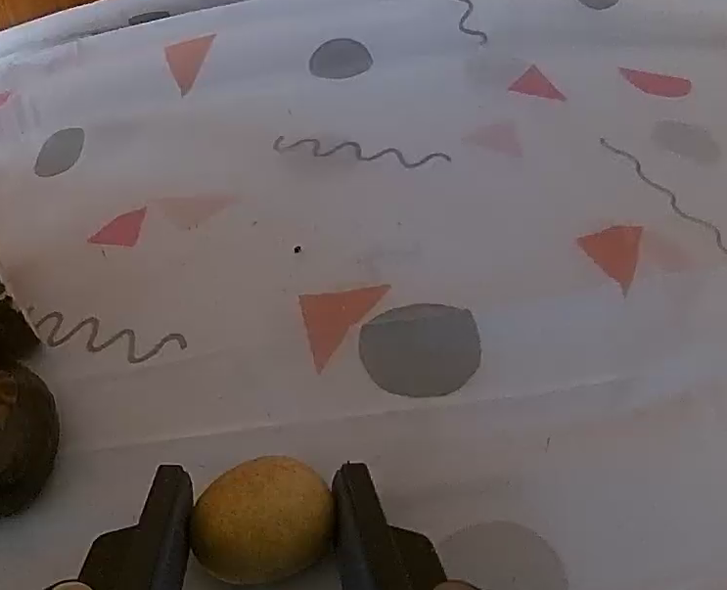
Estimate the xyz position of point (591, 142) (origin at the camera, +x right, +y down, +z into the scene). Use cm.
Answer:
(8.8, -5.7, 21.2)

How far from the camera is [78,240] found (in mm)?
200

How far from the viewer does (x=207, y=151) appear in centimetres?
23.1

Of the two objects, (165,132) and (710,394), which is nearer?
(710,394)

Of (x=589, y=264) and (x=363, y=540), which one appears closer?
(x=363, y=540)

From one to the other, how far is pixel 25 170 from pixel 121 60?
0.071 m

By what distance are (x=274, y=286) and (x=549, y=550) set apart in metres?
0.104

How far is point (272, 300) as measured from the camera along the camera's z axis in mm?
167

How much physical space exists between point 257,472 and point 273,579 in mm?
21

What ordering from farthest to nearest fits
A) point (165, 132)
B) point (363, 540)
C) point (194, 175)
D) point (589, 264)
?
point (165, 132) → point (194, 175) → point (589, 264) → point (363, 540)

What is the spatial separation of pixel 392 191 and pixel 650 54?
173 millimetres

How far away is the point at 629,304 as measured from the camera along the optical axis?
0.153 meters

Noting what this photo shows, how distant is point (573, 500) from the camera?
0.379 ft

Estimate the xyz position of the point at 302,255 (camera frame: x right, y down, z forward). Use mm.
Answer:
(-18, -12, 180)

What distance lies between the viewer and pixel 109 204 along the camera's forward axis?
0.215 m

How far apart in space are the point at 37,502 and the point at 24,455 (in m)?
0.014

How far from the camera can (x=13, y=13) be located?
362 millimetres

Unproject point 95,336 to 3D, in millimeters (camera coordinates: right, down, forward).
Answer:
(-78, 12, 165)

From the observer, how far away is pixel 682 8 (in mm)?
259

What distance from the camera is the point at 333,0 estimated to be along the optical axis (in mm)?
331

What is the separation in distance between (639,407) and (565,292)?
0.040 meters

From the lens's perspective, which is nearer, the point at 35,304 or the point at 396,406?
the point at 396,406

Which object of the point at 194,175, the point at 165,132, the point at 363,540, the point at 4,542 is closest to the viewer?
the point at 363,540
